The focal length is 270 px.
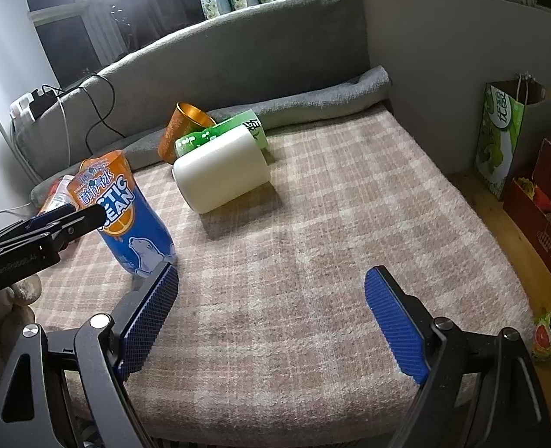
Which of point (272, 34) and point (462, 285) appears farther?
point (272, 34)

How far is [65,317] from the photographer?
0.801 feet

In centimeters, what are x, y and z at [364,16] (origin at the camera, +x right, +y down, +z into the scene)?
(14.5, -32.0, 31.1)

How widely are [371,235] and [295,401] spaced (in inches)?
5.90

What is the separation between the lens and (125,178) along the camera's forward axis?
0.206 meters

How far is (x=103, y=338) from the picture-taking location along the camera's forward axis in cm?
6.4

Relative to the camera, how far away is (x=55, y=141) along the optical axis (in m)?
0.439

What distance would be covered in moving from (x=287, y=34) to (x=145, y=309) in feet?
1.364

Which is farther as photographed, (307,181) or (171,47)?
(171,47)

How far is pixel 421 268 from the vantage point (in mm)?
190

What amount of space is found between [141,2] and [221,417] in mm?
630

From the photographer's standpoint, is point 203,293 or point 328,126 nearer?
point 203,293

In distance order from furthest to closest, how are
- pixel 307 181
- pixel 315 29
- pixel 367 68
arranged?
pixel 367 68, pixel 315 29, pixel 307 181

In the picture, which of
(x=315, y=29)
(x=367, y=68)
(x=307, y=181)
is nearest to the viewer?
(x=307, y=181)

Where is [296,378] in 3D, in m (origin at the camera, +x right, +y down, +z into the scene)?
(0.015, 0.108, 0.164)

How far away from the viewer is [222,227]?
28.9 centimetres

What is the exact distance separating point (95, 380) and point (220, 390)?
0.144 meters

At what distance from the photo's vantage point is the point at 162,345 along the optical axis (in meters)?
0.202

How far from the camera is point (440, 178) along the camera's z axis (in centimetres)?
23.8

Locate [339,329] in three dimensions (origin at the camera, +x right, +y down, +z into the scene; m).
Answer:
(0.046, 0.077, 0.180)

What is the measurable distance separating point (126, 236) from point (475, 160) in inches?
27.73

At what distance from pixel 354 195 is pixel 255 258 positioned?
0.390 feet

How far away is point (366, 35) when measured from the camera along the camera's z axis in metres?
0.336
